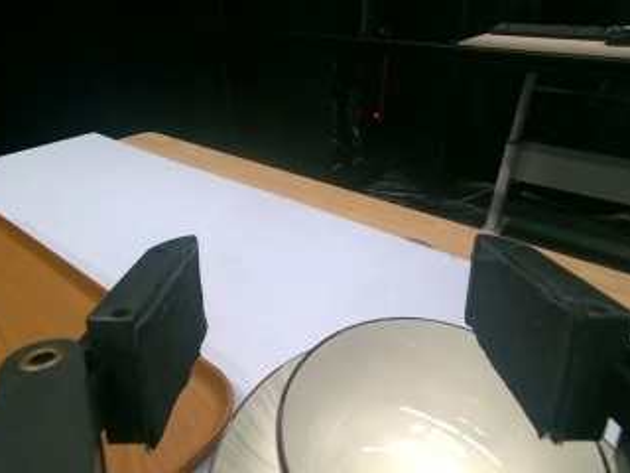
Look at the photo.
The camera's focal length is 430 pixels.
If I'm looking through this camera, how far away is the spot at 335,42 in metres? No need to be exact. Roughly 1.2 metres.
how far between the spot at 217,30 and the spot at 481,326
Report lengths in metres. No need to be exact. About 1.5 metres, straight-line.
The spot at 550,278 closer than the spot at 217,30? Yes
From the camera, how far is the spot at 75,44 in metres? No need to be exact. About 1.0 metres from the camera.
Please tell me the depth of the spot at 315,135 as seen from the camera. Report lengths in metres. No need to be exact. Roughly 1.6 metres from the viewpoint.
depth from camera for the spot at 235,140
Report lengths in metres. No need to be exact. Close to 1.7 metres.
